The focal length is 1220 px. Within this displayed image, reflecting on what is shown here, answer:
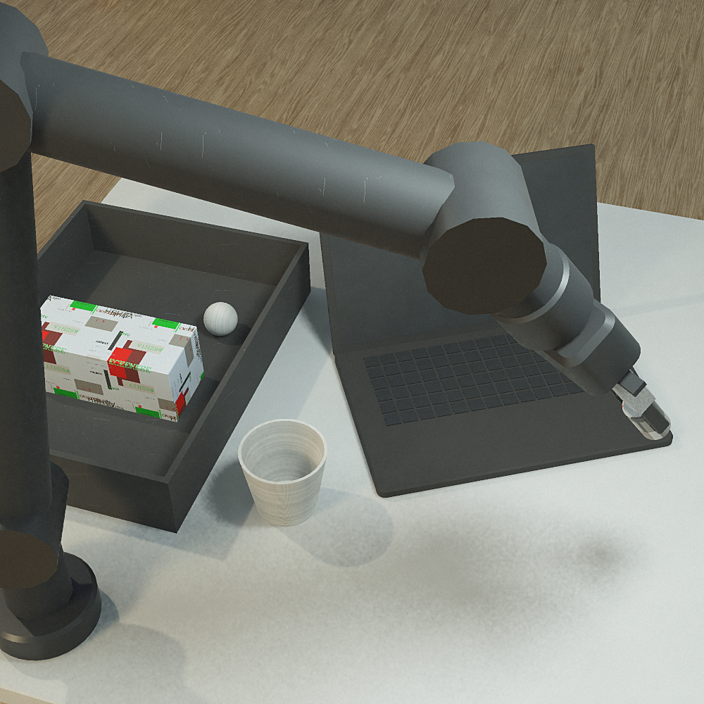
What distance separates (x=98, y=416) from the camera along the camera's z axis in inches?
52.69

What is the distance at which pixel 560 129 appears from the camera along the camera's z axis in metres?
3.055

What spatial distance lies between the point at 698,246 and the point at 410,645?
2.341 feet

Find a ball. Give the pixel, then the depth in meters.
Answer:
(220, 319), 1.407 meters

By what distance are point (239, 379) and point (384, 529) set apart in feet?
0.757

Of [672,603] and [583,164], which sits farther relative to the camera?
[583,164]

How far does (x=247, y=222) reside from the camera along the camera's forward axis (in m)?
1.607

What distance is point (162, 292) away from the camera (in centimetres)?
149.6

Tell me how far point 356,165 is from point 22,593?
0.537m

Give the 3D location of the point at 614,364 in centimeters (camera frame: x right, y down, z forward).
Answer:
(19.0, 0.9, 88.0)

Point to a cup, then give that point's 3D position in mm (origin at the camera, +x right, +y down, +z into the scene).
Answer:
(282, 462), at (-71, 114, 1251)

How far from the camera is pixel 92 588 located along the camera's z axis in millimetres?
1127

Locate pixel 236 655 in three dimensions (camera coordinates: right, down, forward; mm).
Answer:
(-106, 278, 1112)

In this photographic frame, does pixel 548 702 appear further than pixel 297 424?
No

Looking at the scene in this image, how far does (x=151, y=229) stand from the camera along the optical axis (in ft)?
4.940

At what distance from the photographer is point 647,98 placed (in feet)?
10.365

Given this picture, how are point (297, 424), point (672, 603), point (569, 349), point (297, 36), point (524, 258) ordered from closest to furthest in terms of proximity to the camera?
point (524, 258), point (569, 349), point (672, 603), point (297, 424), point (297, 36)

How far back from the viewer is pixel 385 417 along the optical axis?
1317mm

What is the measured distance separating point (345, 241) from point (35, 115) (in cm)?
63.5
